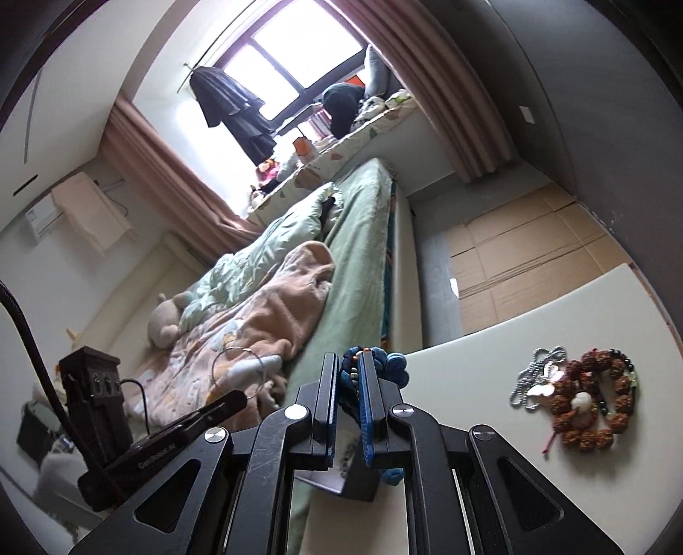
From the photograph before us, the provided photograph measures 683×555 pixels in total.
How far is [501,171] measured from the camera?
1.255m

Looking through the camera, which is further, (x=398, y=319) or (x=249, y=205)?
(x=249, y=205)

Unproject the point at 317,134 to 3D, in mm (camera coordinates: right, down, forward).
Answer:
(-251, -1469, 2088)

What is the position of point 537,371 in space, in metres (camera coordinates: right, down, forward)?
(0.190, 0.076, 0.202)

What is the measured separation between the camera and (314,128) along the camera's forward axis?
80.28 inches

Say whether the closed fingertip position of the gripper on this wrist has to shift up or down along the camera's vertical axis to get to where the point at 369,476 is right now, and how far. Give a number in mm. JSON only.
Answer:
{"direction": "down", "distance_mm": 147}

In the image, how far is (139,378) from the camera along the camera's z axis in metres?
1.237

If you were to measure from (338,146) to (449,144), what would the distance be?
0.677 m

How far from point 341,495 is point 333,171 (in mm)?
1694

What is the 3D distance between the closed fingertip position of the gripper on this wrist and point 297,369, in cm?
36.4

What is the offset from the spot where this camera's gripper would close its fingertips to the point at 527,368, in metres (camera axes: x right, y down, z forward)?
(0.184, 0.038, 0.083)

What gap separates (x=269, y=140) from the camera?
1906 millimetres

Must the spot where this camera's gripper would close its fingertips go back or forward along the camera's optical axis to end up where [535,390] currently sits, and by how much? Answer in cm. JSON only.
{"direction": "forward", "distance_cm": 6.1}

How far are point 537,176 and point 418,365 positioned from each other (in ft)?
4.482

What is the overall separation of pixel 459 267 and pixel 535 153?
0.801 m

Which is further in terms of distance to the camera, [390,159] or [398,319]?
[390,159]

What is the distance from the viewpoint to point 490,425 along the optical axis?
20.2 centimetres

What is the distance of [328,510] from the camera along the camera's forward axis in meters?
0.230

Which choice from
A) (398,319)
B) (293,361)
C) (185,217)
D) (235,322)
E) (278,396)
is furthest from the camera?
(185,217)

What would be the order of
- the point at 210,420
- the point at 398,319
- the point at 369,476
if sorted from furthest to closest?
the point at 398,319 → the point at 369,476 → the point at 210,420

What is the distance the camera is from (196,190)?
5.655 feet

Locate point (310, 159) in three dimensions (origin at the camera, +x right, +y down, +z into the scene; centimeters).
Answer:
(-24.0, -93.3, 164.9)

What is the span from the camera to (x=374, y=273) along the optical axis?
65.6cm

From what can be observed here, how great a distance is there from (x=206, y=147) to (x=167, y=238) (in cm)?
92.2

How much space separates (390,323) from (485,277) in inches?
19.44

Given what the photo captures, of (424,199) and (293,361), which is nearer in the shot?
(293,361)

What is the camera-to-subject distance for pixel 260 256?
3.135ft
